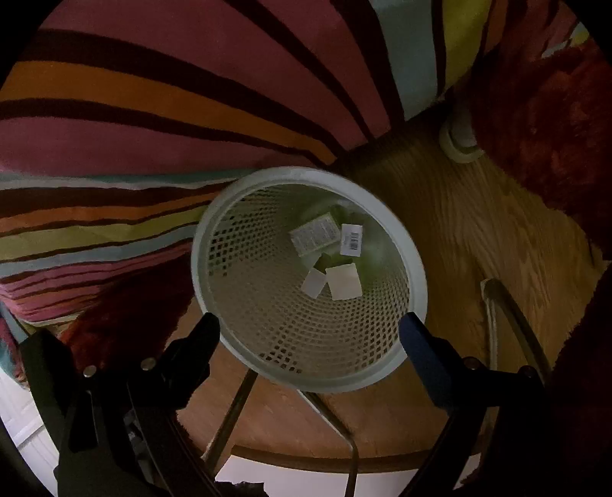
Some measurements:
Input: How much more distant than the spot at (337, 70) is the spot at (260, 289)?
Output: approximately 25.3 centimeters
